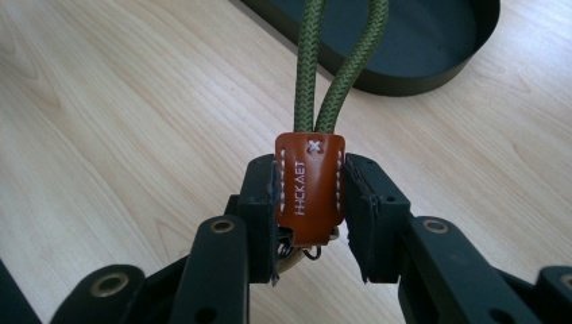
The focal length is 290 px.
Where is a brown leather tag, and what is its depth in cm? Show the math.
Location: (310, 153)
Edges: (310, 132), (310, 245)
Span in pixels = 245 - 132 = 113 px
Real span ≈ 3.6 cm
Depth = focal length × real span / span in pixels = 290 × 3.6 / 113 = 9.2 cm
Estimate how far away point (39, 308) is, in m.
0.205
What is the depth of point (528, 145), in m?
0.225
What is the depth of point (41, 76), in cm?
26.2
